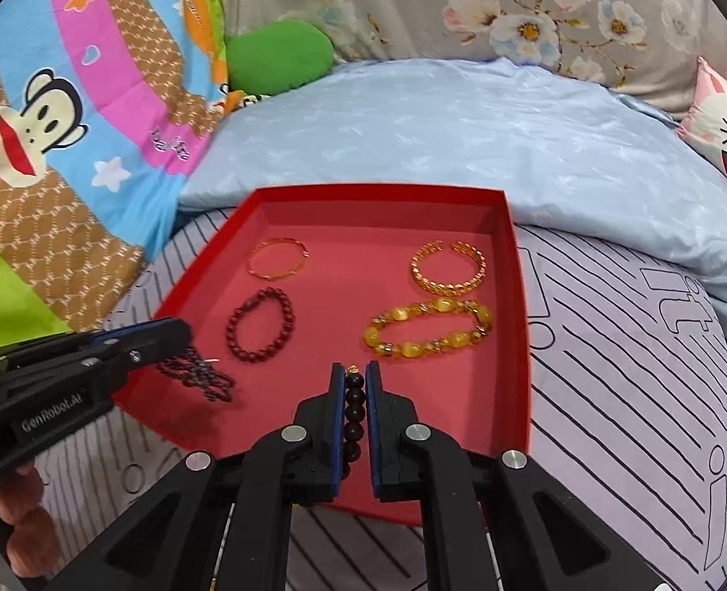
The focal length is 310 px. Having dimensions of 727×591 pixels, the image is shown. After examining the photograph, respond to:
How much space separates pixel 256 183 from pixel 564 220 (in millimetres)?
324

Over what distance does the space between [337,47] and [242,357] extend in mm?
1029

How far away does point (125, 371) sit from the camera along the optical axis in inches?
4.07

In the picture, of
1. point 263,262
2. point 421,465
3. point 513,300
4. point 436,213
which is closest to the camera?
point 421,465

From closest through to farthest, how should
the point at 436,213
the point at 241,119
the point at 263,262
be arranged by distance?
1. the point at 436,213
2. the point at 263,262
3. the point at 241,119

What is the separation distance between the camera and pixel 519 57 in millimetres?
643

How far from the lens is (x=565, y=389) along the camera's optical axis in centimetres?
16.0

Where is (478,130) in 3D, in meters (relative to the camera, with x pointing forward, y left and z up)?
(0.358, -0.156, 0.224)

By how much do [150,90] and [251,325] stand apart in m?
0.532

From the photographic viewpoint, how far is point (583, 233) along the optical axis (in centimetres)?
23.8

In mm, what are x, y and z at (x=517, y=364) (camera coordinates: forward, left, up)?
(144, -80, -35)

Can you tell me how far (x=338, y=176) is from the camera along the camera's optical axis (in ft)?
1.002

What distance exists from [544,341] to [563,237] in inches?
4.83

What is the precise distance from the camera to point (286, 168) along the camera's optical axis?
33.3cm

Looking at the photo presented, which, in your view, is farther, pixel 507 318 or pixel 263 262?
pixel 263 262

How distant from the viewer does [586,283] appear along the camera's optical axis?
0.687 ft

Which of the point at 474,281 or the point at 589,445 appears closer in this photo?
the point at 589,445

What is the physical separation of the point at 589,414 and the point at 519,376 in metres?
0.073

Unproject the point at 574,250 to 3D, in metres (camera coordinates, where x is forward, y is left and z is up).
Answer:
(0.235, -0.193, 0.041)

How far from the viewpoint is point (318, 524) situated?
133 millimetres

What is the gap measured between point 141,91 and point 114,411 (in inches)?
21.38

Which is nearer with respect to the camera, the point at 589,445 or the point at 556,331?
the point at 589,445

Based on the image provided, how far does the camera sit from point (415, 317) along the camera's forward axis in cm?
21.6
